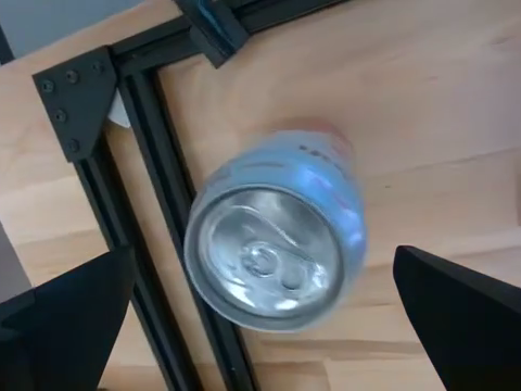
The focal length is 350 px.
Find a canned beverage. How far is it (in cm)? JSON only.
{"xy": [276, 242], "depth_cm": 11.5}
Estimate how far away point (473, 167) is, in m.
0.198
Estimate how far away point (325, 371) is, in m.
0.276
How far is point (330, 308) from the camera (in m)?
0.117
